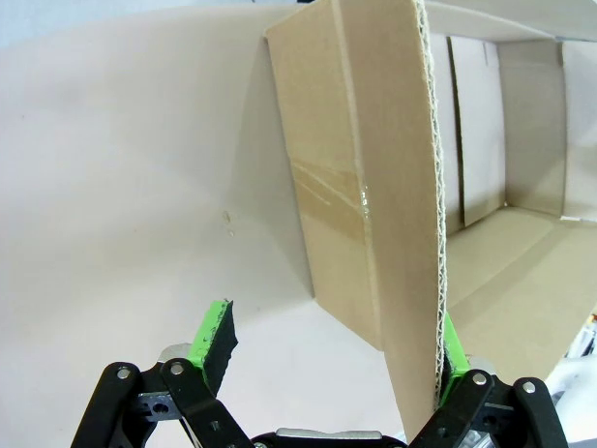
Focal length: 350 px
please estimate depth for pixel (x=276, y=420)
A rough figure will do. Use a full sentence.
The picture puts pixel (x=276, y=420) at a depth of 36 centimeters.
please estimate depth for pixel (x=330, y=193)
A rough figure will do. Use a full sentence.
The picture puts pixel (x=330, y=193) at a depth of 24 centimeters.
please estimate depth for pixel (x=325, y=343)
A rough figure will do. Use a full sentence.
The picture puts pixel (x=325, y=343) at a depth of 36 centimeters.
